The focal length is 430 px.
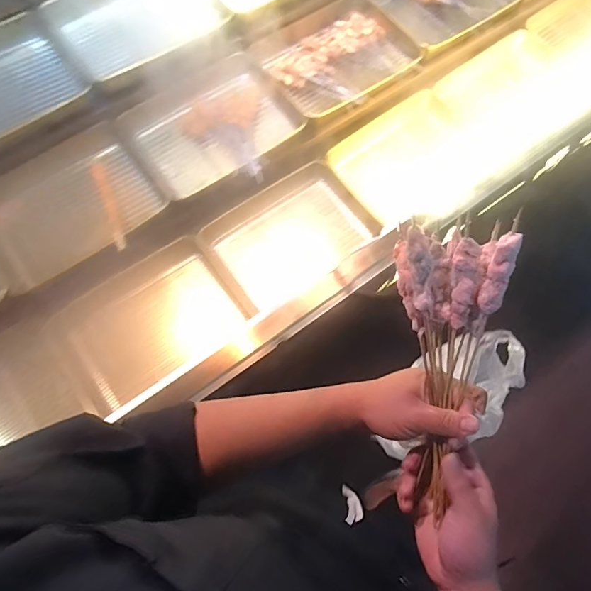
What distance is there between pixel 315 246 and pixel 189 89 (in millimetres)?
466

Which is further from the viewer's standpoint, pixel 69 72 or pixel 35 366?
pixel 69 72

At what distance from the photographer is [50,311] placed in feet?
3.075

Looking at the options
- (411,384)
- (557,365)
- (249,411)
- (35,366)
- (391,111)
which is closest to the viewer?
(411,384)

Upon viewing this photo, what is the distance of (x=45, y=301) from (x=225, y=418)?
0.649m

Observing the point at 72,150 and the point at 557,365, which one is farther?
the point at 557,365

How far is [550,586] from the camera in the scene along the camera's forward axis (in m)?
1.398

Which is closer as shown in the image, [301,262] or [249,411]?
[249,411]

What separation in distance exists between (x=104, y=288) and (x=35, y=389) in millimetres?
273

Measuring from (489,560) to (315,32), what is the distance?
1175 mm

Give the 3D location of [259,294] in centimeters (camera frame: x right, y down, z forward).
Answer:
(-8.2, -0.4, 107.9)

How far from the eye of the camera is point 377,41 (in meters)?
1.061

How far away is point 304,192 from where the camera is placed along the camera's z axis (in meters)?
1.051

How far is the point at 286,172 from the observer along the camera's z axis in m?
0.981

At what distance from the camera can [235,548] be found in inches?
10.80

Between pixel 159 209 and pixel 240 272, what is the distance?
0.787ft

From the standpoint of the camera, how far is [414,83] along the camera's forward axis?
1082 millimetres

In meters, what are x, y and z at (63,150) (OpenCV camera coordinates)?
(-0.503, -0.322, 1.008)

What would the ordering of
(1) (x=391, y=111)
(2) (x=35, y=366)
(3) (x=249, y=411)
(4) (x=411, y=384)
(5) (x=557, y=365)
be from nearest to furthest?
1. (4) (x=411, y=384)
2. (3) (x=249, y=411)
3. (2) (x=35, y=366)
4. (1) (x=391, y=111)
5. (5) (x=557, y=365)

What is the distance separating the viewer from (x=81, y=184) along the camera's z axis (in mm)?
995

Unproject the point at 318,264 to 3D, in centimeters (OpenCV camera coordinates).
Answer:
(6.4, -7.6, 106.3)

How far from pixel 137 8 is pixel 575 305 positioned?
5.730 feet

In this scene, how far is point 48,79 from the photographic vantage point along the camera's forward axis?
1111mm
